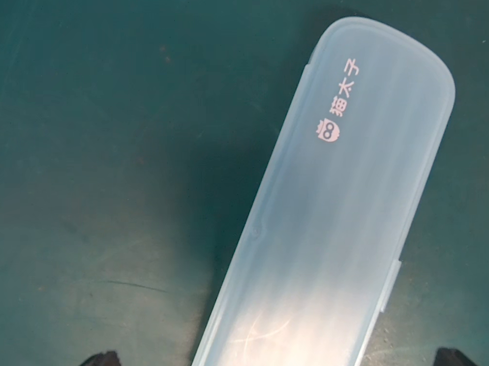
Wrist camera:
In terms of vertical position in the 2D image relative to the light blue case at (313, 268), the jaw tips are further down.
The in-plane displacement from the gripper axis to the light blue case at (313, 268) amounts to 1.8 cm to the right and 2.8 cm down.
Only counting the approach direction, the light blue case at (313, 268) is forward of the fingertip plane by 6.4 cm.
